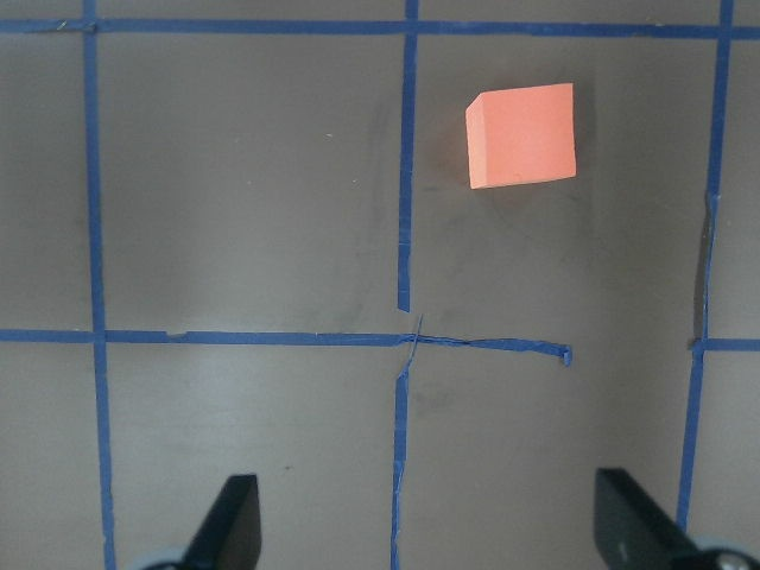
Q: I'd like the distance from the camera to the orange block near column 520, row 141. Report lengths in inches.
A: 14.3
